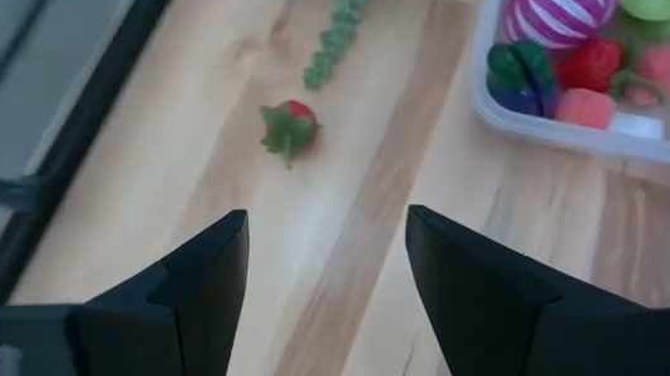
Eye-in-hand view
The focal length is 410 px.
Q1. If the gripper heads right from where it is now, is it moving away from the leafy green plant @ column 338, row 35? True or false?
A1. False.

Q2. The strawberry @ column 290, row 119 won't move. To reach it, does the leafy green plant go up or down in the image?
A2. Down.

